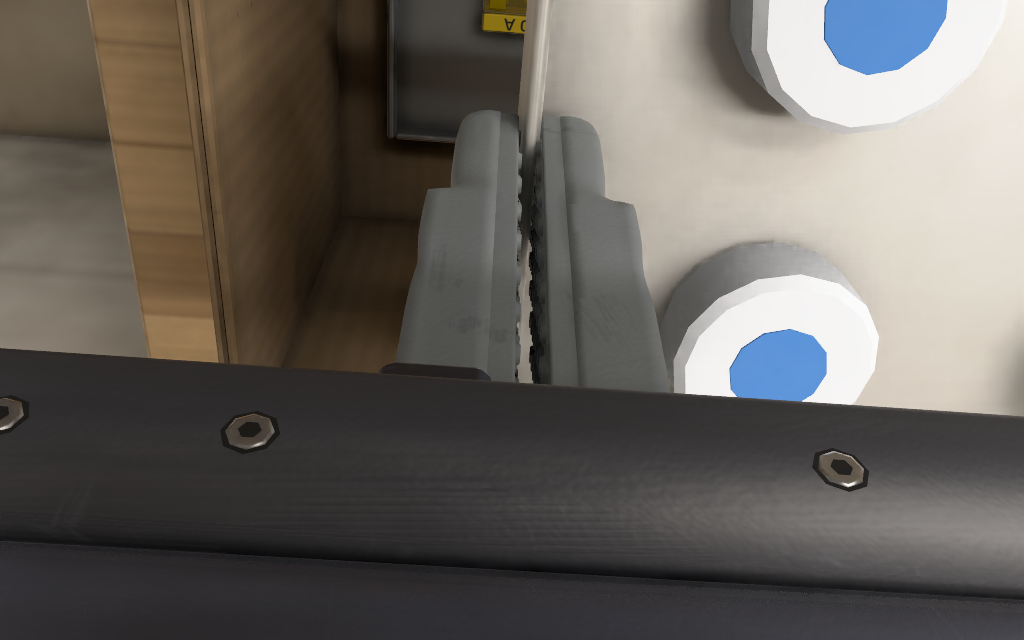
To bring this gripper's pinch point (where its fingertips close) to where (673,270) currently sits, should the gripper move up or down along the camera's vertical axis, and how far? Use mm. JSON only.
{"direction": "down", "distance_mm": 19}

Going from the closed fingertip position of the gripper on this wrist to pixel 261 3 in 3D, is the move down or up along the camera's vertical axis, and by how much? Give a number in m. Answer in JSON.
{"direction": "up", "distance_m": 0.053}

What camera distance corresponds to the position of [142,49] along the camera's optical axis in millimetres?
344

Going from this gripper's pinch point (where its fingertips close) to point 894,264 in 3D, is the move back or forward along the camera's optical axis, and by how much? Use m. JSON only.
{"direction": "forward", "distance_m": 0.021}

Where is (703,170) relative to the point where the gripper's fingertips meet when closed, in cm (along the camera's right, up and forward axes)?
(3.5, 0.0, 0.8)

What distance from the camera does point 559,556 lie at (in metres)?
0.07

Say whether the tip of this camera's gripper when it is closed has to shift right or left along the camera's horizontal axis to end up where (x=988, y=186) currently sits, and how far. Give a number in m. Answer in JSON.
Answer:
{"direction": "right", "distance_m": 0.094}

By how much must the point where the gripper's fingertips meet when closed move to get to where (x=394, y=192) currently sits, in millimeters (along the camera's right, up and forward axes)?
(-53, 26, 210)

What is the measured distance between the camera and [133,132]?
1.187 ft

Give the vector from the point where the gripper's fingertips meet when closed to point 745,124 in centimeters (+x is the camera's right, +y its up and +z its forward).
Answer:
(4.2, 0.8, 0.3)

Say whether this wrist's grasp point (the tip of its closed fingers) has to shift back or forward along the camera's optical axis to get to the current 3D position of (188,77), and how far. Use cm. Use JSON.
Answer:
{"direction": "forward", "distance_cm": 2.9}

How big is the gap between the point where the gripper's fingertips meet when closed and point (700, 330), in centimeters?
4.7

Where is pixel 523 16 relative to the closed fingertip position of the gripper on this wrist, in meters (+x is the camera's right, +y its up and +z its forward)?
(0.002, 0.084, 0.160)

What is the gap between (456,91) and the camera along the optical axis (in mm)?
344

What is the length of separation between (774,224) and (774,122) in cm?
2.2

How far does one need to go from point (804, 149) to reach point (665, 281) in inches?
1.50

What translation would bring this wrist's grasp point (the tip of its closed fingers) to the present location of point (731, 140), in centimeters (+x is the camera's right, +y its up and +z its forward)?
(4.0, 0.5, 0.5)

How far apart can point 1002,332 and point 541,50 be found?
0.13 m

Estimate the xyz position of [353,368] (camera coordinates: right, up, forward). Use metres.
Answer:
(-0.051, -0.016, 0.278)

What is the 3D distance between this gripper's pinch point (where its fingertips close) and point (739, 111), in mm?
42
